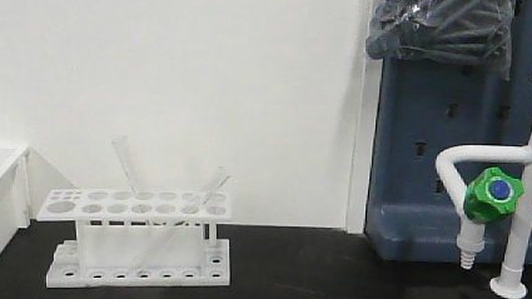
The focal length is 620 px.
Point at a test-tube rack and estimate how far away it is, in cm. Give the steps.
Position in the image: (150, 235)
Edge pixels: (134, 193), (134, 285)
Size in pixels = 285 - 193 = 92 px
True size ~ 11.4 cm
Depth = focal length * true size / size in pixels = 620 * 11.4 / 92 = 76.8 cm
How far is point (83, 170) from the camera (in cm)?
86.8
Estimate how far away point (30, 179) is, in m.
0.86
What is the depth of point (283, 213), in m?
0.91
